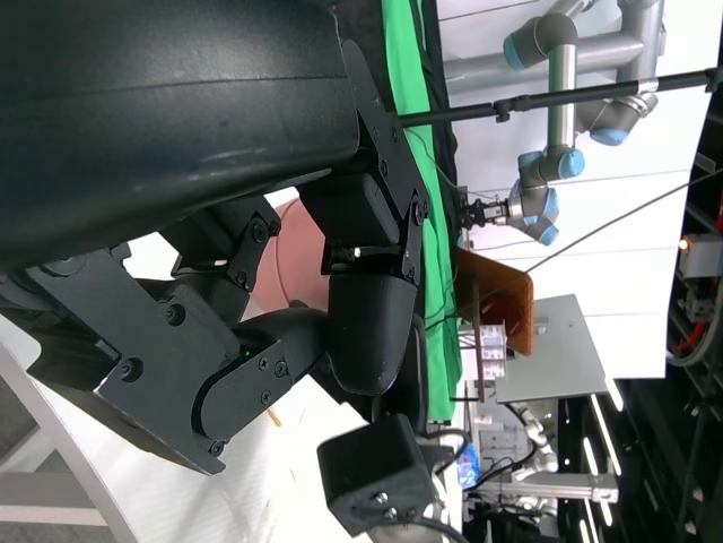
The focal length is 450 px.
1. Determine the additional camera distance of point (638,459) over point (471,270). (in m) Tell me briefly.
By about 2.55 meters.
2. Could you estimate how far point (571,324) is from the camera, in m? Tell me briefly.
1.64 meters, roughly.
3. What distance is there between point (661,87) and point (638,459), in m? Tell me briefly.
approx 4.15 meters
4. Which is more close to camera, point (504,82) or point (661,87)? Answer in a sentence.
Point (661,87) is closer.
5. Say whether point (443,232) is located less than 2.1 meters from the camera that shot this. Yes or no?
Yes.
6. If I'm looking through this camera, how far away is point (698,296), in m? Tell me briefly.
3.15 meters.
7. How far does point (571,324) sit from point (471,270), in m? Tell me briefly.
approx 0.55 meters
